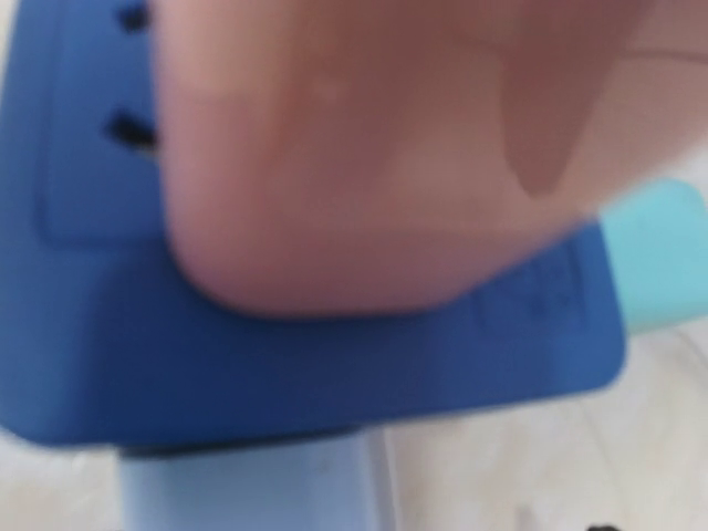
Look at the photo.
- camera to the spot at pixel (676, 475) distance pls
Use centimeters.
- 15.6 centimeters, roughly.
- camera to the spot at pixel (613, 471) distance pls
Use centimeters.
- Estimated at 15.0 centimeters.
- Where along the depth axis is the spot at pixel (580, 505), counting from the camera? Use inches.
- Somewhere near 5.6 inches.
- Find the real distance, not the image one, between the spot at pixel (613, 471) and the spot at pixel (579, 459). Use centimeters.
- About 1.3 centimeters apart.
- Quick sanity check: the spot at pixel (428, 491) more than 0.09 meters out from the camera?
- yes
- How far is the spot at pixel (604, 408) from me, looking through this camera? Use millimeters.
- The depth is 155 millimeters.
